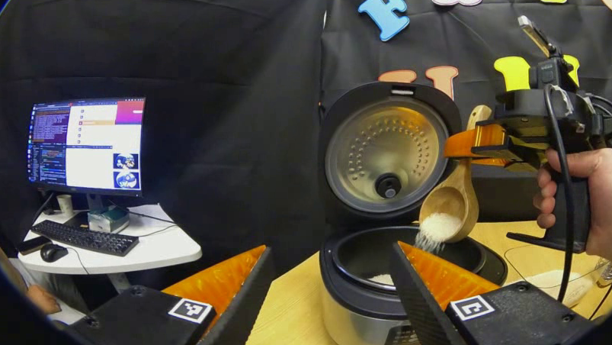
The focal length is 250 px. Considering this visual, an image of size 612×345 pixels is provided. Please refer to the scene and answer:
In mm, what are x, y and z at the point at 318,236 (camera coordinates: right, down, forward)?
(55, 341, 1100)

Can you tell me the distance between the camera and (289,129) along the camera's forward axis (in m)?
0.982

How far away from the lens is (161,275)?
0.600 m

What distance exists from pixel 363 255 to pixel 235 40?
914 millimetres

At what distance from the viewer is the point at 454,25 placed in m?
0.599

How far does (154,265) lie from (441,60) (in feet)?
3.630

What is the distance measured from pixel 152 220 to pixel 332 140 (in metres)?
0.705

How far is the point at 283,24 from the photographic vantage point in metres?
0.874

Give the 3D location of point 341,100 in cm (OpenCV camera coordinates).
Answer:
(4.1, -9.8, 27.4)

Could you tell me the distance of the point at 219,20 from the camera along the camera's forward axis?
0.707 metres

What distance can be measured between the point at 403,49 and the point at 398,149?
0.710 meters

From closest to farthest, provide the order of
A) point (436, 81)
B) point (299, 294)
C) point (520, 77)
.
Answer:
point (299, 294), point (520, 77), point (436, 81)

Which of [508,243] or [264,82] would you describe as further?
[264,82]

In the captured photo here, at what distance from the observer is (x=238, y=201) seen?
93.0cm

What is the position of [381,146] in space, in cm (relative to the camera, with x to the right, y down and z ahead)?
(10.6, -4.1, 32.4)

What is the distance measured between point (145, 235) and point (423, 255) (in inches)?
27.57

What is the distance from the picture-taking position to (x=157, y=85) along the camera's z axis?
665 millimetres

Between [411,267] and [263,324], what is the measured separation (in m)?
0.288

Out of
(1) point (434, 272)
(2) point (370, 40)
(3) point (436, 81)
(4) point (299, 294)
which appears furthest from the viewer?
(2) point (370, 40)

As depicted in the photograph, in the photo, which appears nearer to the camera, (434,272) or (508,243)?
(434,272)

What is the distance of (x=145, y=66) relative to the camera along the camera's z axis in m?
0.609

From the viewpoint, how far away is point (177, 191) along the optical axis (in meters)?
0.840

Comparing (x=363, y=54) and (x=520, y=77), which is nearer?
(x=520, y=77)
